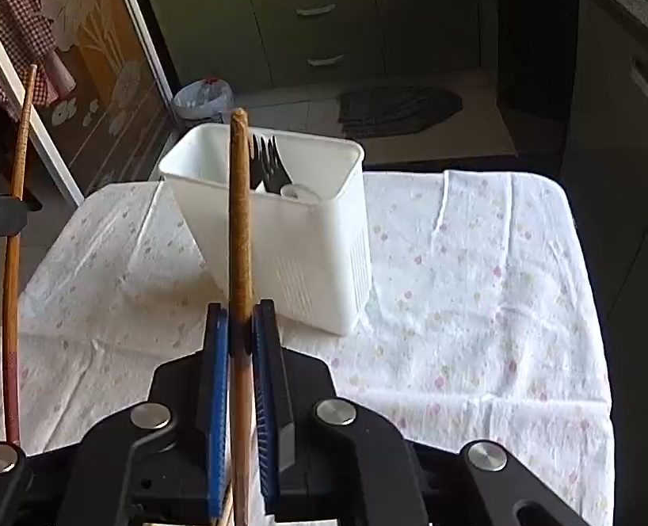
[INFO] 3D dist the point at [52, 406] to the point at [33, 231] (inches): 64
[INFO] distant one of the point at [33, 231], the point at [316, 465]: point at [33, 231]
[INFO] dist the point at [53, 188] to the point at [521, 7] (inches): 77
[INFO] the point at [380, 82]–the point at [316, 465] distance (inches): 80
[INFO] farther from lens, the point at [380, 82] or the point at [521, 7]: point at [380, 82]
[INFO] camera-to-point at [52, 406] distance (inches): 15
